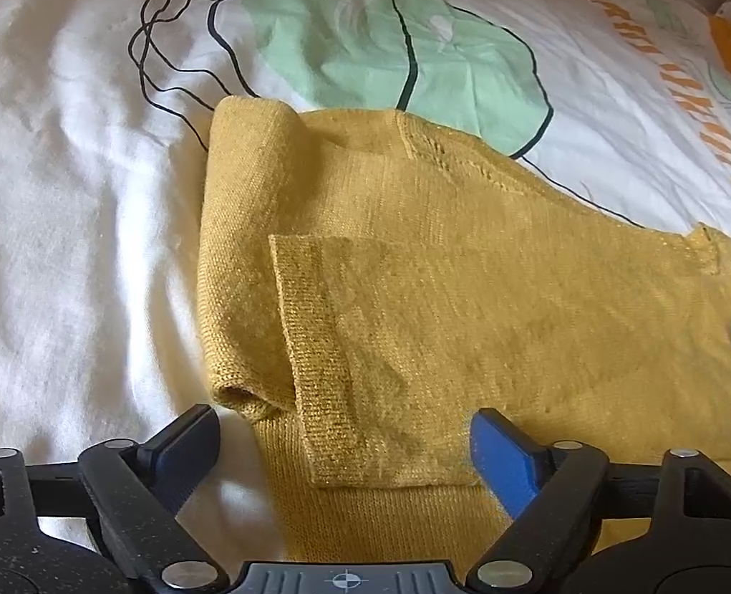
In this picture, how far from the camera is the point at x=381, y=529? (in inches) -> Roughly 5.2 inches from the viewpoint.
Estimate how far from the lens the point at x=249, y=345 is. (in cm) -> 14.1 centimeters.
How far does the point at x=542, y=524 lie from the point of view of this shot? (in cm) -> I'd say 7.2 centimeters.
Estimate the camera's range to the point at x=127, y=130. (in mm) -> About 184 millimeters from the camera.
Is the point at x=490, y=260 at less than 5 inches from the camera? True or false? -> False
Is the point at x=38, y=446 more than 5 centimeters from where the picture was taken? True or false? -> True
